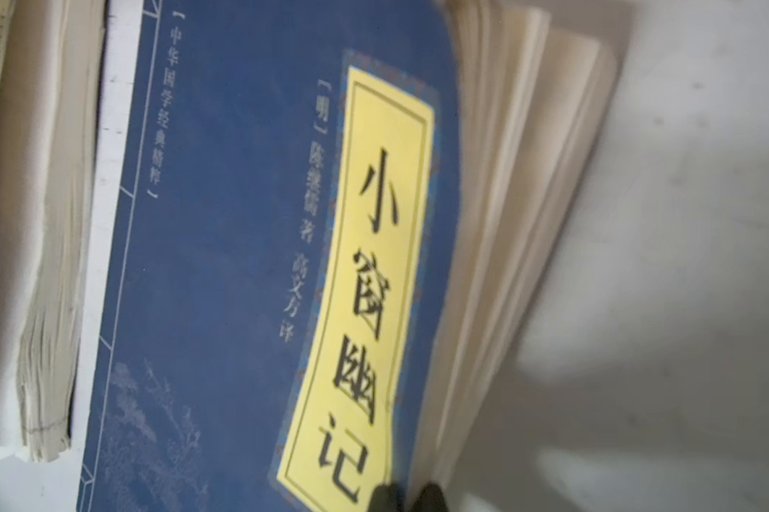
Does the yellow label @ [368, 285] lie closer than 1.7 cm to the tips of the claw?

no

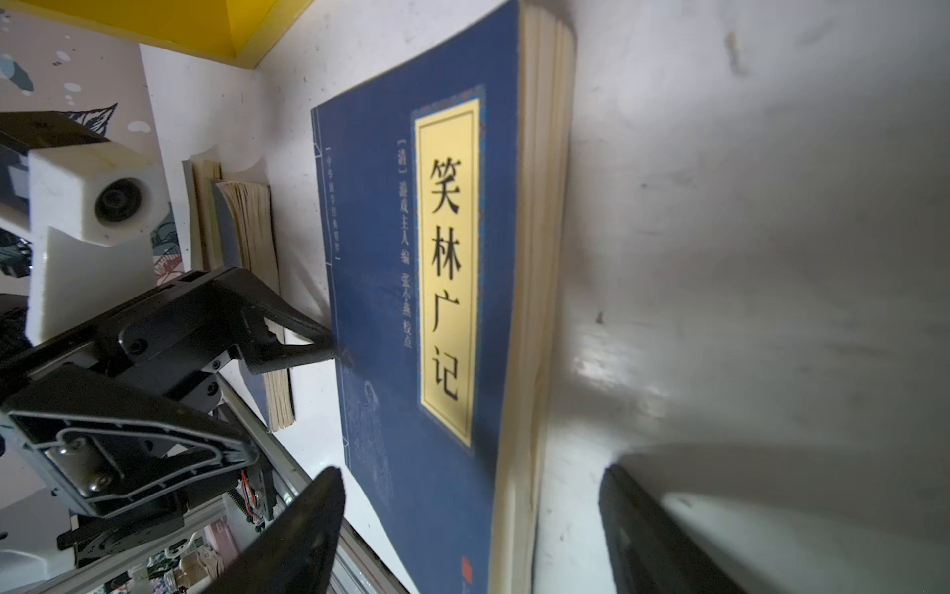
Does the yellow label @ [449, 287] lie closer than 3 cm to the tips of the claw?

no

